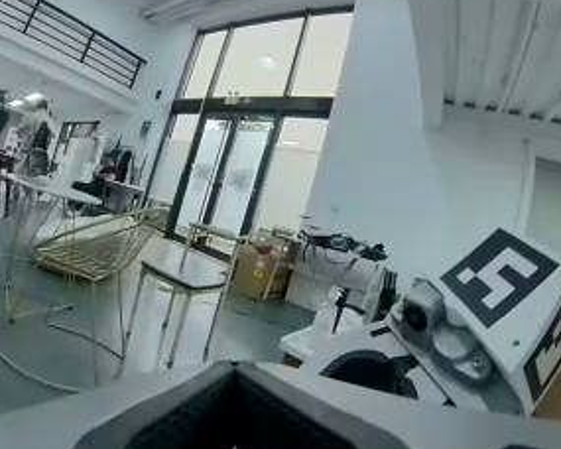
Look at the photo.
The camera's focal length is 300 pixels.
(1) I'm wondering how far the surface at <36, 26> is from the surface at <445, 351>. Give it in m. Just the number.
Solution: 6.150
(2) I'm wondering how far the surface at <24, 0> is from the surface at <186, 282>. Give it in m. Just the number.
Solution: 5.617
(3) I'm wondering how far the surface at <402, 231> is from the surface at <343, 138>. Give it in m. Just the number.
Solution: 1.253
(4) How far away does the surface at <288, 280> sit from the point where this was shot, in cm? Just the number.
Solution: 327.0
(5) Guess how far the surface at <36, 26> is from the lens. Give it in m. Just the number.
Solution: 3.332
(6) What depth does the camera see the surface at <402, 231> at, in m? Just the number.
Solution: 3.064
